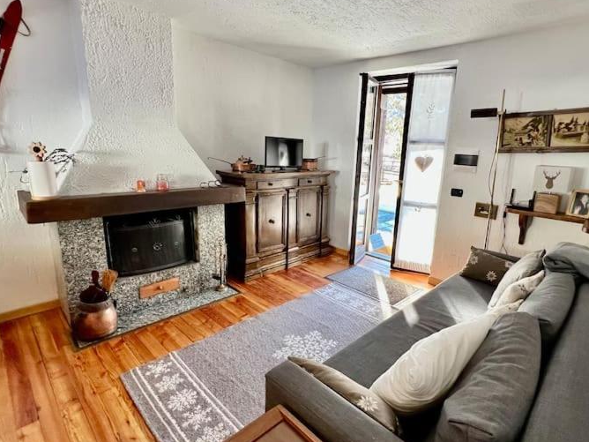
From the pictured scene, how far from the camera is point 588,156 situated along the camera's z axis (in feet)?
7.75

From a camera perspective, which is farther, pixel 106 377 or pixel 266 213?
pixel 266 213

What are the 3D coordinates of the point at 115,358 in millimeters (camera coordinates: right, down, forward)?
(-1198, 931, 2261)

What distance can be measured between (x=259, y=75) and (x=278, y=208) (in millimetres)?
1575

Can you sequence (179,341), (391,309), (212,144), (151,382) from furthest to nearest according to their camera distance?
(212,144), (391,309), (179,341), (151,382)

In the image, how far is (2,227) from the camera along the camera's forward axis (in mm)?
2556

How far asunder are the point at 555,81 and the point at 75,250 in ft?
13.1

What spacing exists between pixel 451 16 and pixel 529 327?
230 centimetres

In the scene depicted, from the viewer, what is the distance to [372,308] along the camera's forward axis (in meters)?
2.93

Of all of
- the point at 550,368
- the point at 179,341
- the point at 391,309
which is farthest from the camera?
the point at 391,309

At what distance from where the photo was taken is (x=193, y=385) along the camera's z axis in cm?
202

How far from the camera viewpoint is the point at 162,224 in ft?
9.50

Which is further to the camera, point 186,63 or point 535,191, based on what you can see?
point 186,63

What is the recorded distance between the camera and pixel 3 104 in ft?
7.93

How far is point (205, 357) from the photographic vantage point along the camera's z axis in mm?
2255

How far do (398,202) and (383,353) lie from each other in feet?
7.85

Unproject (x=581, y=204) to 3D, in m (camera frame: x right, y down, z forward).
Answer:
(2.25, -0.13, 2.34)

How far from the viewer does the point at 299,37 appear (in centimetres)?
302

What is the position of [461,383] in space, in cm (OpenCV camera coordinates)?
(54, 52, 99)

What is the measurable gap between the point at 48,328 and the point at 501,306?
312 cm

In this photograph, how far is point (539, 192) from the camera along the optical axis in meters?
2.55

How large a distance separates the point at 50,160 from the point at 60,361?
1.39 metres

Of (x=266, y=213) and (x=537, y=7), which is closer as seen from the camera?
(x=537, y=7)
